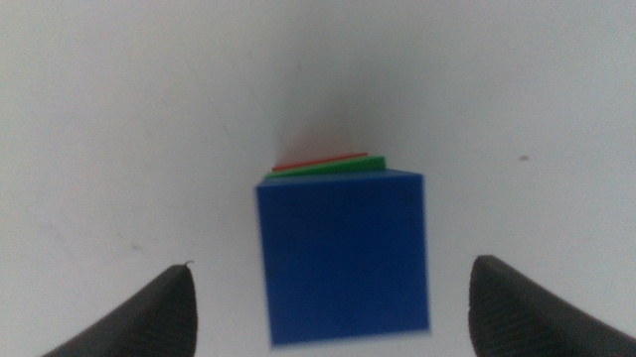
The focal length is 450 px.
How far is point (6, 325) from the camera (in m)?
0.262
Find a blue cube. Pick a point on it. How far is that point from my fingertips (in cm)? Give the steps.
Where the fingertips would meet: pixel (332, 295), depth ≈ 11.9 cm
Blue cube: pixel (343, 218), depth ≈ 15.2 cm
Ahead = object depth - fingertip depth = 15.2 - 11.9 = 3.3 cm
Right of the fingertips ≈ 0.5 cm
Down from the fingertips ≈ -1.8 cm
Distance = sqrt(ahead^2 + right^2 + down^2) = sqrt(3.3^2 + 0.5^2 + (-1.8)^2) = 3.8 cm
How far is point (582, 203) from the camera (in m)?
0.275
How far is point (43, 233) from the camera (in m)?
0.258
